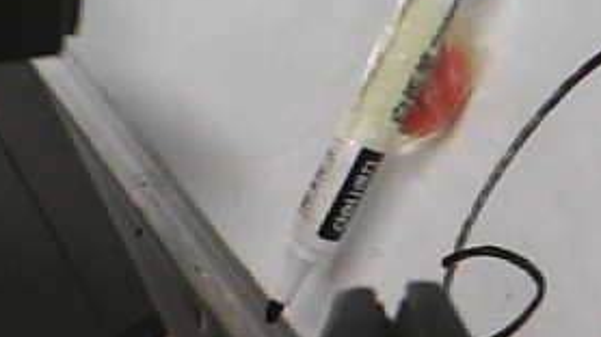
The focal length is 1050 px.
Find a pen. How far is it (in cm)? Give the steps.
Location: (407, 50)
Opposite edges: (361, 83), (412, 108)
Apparent span = sqrt((412 - 361)**2 + (108 - 83)**2) = 57 px
Real span ~ 1.5 cm
Distance from the camera = focal length * real span / apparent span = 1050 * 1.5 / 57 = 27.6 cm
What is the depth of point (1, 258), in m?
1.117
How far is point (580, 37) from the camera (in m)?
0.268
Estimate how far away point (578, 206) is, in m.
0.258
